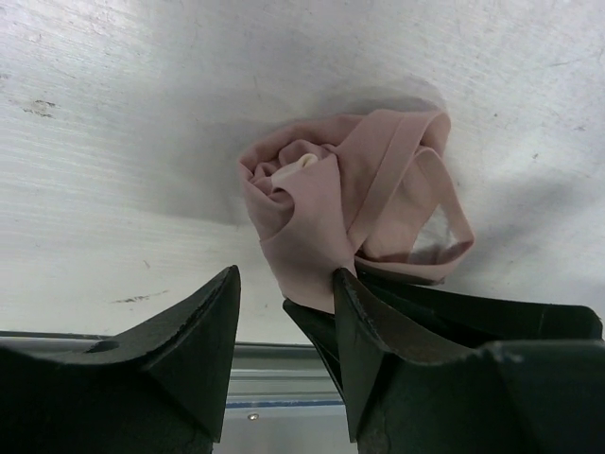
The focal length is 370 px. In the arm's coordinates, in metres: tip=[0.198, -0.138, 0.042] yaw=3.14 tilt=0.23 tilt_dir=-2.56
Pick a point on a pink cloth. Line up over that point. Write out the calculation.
Pink cloth: pixel (372, 202)
Spot straight below the gripper: (288, 274)
Gap right in the image ≈ 0.032 m
Gap up in the image ≈ 0.030 m
Image right, in the arm's axes = (cos(yaw), sin(yaw)) = (cos(3.14), sin(3.14)) = (-1.000, 0.002)
Image up, in the arm's axes = (-sin(yaw), cos(yaw)) = (-0.002, -1.000)
Move = gap right × image right + gap up × image up = 0.032 × (-1.000, 0.002) + 0.030 × (-0.002, -1.000) = (-0.032, -0.030) m
Target = tip + move = (0.198, -0.138) + (-0.032, -0.030) = (0.166, -0.168) m
Distance to move = √((-0.032)² + (-0.030)²) = 0.044 m
Lined up to begin with (within 0.02 m)? 0.044 ≥ 0.02, so no
